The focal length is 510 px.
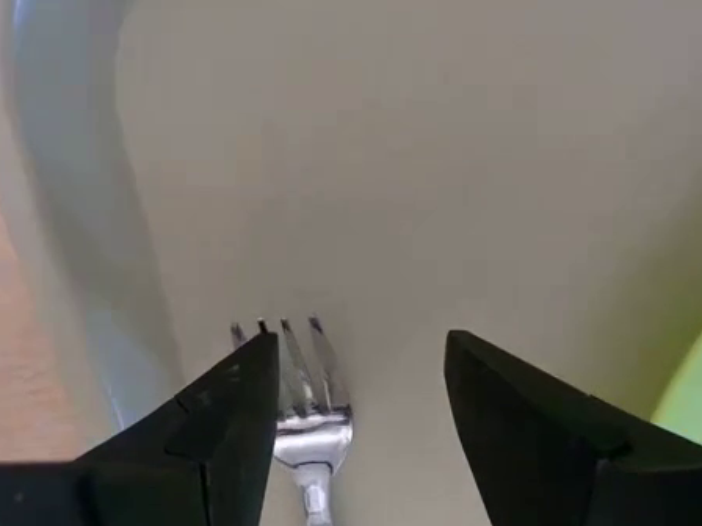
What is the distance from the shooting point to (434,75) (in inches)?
4.55

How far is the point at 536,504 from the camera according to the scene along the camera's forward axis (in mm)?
70

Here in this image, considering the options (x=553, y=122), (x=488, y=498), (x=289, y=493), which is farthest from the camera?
(x=289, y=493)

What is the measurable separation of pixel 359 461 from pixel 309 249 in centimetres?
6.4

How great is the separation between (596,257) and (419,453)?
0.237 feet

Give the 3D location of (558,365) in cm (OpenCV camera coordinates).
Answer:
(5.6, 2.8, 14.1)

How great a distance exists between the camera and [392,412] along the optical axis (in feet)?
0.465

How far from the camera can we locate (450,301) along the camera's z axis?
0.134 m

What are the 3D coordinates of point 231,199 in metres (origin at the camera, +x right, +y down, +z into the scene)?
(-0.029, -0.015, 0.120)

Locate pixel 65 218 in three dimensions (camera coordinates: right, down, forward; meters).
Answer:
(-0.070, -0.011, 0.118)

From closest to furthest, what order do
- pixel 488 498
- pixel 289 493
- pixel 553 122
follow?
1. pixel 488 498
2. pixel 553 122
3. pixel 289 493

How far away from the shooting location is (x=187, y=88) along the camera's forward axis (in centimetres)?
11.0

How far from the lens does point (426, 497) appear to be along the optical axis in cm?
15.3

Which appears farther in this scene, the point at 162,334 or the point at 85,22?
the point at 162,334

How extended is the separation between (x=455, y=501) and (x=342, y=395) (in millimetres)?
54

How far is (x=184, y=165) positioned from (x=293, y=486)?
0.092 m

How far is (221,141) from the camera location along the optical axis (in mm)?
115

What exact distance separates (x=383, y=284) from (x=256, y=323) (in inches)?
1.35

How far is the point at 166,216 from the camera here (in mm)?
119

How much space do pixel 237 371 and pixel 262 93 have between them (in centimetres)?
6.4

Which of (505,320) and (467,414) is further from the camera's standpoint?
(505,320)

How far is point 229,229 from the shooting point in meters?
0.122

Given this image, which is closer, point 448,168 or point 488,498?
point 488,498
